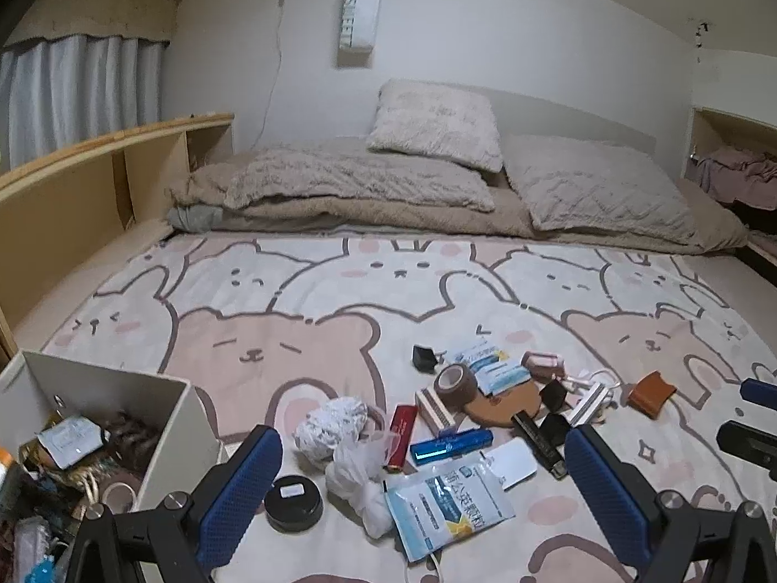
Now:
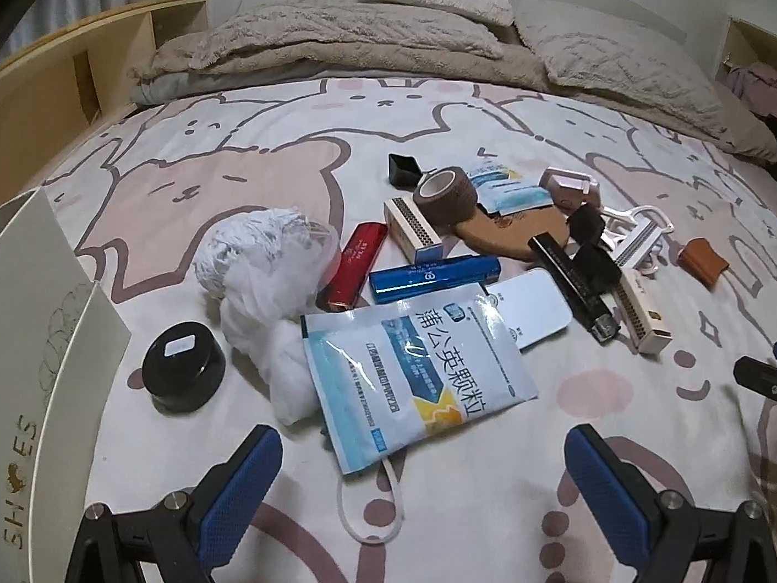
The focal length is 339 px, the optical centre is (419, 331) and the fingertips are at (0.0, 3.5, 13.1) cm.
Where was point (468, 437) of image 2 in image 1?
[476, 540]
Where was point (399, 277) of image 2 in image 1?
[430, 447]
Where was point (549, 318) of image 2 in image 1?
[523, 469]
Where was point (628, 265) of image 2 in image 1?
[580, 421]
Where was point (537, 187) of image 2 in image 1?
[520, 367]
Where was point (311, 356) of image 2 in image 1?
[389, 502]
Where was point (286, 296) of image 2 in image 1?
[371, 468]
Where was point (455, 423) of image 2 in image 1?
[469, 533]
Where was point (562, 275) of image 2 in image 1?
[532, 440]
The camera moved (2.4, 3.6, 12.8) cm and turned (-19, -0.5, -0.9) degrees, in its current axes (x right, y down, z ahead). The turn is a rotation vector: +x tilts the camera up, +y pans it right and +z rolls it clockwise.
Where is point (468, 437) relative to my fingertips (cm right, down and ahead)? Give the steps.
Match in image 1: (476, 540)
Lens distortion: too large to triangulate
Estimated depth ≈ 14.8 cm
Right of the camera ≈ 2.2 cm
Down from the camera ≈ 4.8 cm
From the fingertips = (right, down, depth) - fingertips = (2.2, 4.8, 14.8) - (0.0, 3.5, 13.1) = (2.2, 1.3, 1.7) cm
If I closed now, would that point be between the fingertips? maybe
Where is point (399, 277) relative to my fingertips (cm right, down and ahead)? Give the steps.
Match in image 1: (430, 447)
Lens distortion: too large to triangulate
Estimated depth ≈ 19.7 cm
Right of the camera = (x - centre x) * depth / focal length = (399 - 419) * 19.7 / 339 = -1.2 cm
Down from the camera = (y - centre y) * depth / focal length = (277 - 331) * 19.7 / 339 = -3.1 cm
From the fingertips = (right, down, depth) - fingertips = (-1.2, -3.1, 19.7) - (0.0, 3.5, 13.1) = (-1.2, -6.6, 6.6) cm
If I closed now, would that point be between the fingertips? no
